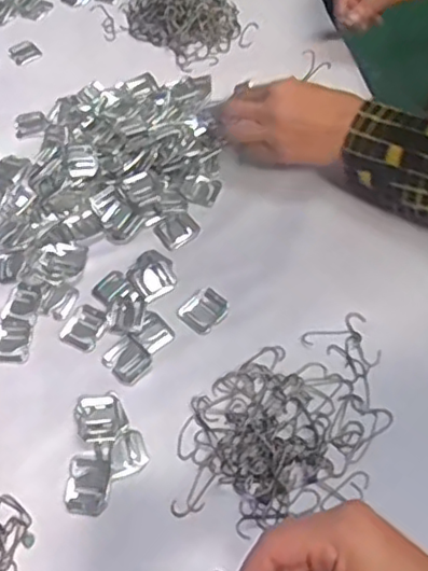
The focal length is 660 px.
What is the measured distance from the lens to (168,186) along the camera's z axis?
0.604 meters

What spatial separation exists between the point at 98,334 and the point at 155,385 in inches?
2.54

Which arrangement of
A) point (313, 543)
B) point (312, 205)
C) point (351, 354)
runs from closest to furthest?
1. point (313, 543)
2. point (351, 354)
3. point (312, 205)

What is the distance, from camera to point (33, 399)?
1.635 feet

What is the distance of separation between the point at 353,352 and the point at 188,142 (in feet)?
0.789

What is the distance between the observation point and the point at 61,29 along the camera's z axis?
0.745 meters

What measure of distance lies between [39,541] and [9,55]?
0.518 m

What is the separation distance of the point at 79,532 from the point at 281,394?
171 millimetres

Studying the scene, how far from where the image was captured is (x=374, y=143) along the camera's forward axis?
0.528 meters

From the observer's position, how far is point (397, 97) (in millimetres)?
1852

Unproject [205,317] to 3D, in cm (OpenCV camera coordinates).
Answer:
(-0.7, 2.5, 53.5)

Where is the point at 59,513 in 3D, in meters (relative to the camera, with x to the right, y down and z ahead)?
(-0.105, 0.154, 0.453)

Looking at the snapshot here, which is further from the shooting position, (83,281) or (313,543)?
(83,281)

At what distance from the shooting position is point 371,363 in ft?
1.679

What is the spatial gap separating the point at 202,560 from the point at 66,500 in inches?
3.92

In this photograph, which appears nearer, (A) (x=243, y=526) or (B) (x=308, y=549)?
(B) (x=308, y=549)

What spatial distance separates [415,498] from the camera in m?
0.463

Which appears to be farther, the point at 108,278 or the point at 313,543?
the point at 108,278

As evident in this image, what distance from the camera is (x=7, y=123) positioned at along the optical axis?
66.0cm

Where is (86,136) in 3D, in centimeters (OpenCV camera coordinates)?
(-12.2, -14.3, 62.4)

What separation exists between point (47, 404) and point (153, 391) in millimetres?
80

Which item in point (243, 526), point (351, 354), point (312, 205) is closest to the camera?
point (243, 526)

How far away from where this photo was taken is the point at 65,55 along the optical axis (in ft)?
2.376
